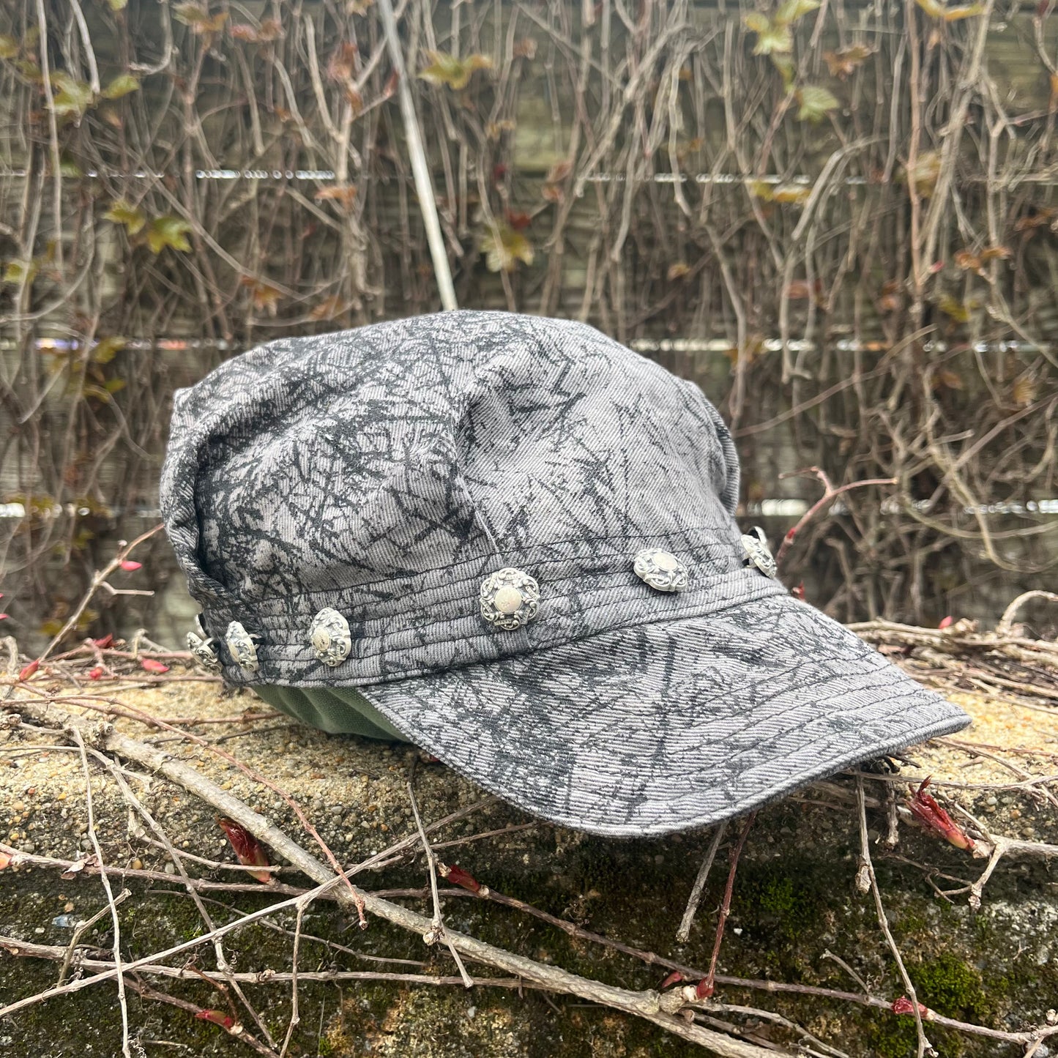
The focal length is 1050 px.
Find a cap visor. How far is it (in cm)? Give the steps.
Location: (668, 718)
Edges: (406, 735), (960, 710)
Size in the image = sqrt((960 - 406)^2 + (735 - 710)^2) = 555 px
Physical size ≈ 15.4 cm
Distance from the camera = focal length * physical size / size in the image = 1050 * 15.4 / 555 = 29.1 cm
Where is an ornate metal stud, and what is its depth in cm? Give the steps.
Location: (509, 599)
Edges: (496, 627), (522, 572)
Size in the image = sqrt((522 - 496)^2 + (627 - 572)^2) = 61 px
Physical size ≈ 1.8 cm
Distance from the camera = focal length * physical size / size in the image = 1050 * 1.8 / 61 = 31.0 cm
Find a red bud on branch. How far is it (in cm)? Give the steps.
Location: (937, 818)
Edges: (913, 794), (969, 851)
Size in the image = sqrt((969 - 913)^2 + (851 - 794)^2) = 80 px
Physical size ≈ 2.4 cm
Distance from the camera = focal length * physical size / size in the image = 1050 * 2.4 / 80 = 31.5 cm
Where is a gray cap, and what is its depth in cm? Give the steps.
Location: (516, 572)
Edges: (180, 406), (955, 730)
Size in the image = sqrt((955 - 180)^2 + (730 - 406)^2) = 840 px
Physical size ≈ 25.3 cm
Distance from the camera = focal length * physical size / size in the image = 1050 * 25.3 / 840 = 31.6 cm
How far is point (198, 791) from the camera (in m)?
0.342
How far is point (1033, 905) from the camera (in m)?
0.329
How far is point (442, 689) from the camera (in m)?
0.306
